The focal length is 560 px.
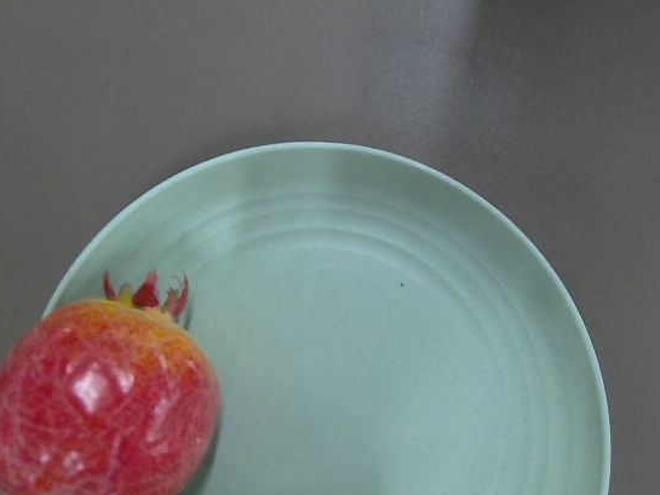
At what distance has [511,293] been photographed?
224 mm

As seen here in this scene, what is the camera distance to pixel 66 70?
0.259 meters

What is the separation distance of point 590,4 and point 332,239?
161 millimetres

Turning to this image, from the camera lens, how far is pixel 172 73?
257 mm

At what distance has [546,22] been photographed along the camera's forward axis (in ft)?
0.827

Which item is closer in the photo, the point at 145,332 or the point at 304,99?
the point at 145,332

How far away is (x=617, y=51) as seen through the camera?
0.819 ft

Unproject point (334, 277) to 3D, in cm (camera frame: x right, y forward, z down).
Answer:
(0.2, 24.0, 1.3)

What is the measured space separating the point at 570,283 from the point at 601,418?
0.059m

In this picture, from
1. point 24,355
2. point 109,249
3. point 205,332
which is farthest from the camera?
point 205,332

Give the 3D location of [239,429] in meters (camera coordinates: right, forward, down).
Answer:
(-0.038, 0.236, 0.076)

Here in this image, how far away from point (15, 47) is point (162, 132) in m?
0.080

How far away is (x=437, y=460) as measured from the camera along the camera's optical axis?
232mm

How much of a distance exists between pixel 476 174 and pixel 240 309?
0.391 ft

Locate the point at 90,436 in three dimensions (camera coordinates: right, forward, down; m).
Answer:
(-0.074, 0.175, 0.058)

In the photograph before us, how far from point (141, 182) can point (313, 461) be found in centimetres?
14.2

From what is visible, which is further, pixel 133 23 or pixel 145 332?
pixel 133 23

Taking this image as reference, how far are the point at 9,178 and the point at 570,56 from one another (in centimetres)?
25.9

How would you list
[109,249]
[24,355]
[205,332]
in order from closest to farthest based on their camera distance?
1. [24,355]
2. [109,249]
3. [205,332]

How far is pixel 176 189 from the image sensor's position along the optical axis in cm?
22.2

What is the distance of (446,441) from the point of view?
232mm

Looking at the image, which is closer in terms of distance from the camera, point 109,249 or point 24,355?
point 24,355

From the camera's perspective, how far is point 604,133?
24.6 centimetres
